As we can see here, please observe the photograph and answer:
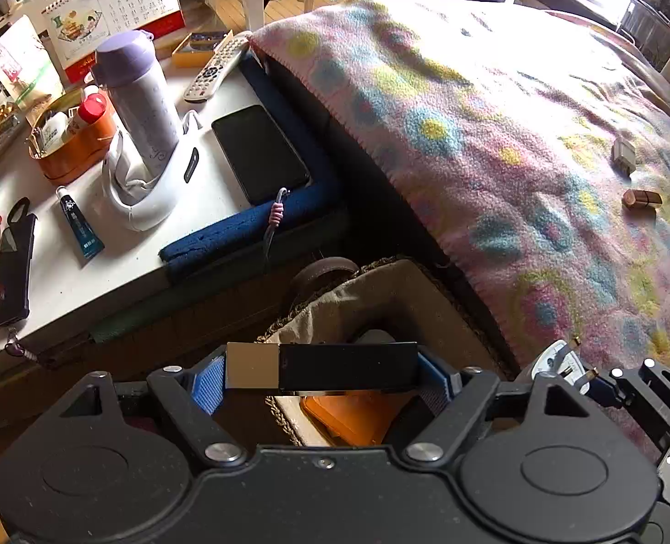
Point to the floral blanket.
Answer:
[528, 148]

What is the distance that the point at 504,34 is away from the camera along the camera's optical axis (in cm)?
45.7

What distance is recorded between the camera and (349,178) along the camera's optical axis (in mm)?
392

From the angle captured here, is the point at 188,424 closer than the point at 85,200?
Yes

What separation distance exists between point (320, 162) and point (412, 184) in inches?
4.87

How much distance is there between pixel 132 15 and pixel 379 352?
67.2cm

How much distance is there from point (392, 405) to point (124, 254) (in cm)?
33.2

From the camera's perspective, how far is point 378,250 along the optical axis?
1.321 feet

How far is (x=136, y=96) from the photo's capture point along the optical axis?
261mm

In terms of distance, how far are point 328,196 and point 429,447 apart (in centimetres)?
33.3

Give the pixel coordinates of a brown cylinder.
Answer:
(642, 198)

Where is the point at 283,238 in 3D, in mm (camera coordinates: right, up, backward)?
(-57, 38, -376)

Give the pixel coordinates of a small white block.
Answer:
[622,154]

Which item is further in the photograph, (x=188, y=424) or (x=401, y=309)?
(x=401, y=309)

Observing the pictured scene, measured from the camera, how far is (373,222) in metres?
0.39

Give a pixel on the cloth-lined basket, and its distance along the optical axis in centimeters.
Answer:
(395,289), 33.7 centimeters

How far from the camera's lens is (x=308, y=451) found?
0.201 ft

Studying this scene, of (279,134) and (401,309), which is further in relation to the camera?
(279,134)

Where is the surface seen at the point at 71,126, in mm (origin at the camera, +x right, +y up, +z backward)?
(-356, 199, -330)

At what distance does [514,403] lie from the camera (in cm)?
8.7

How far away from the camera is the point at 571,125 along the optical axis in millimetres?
316
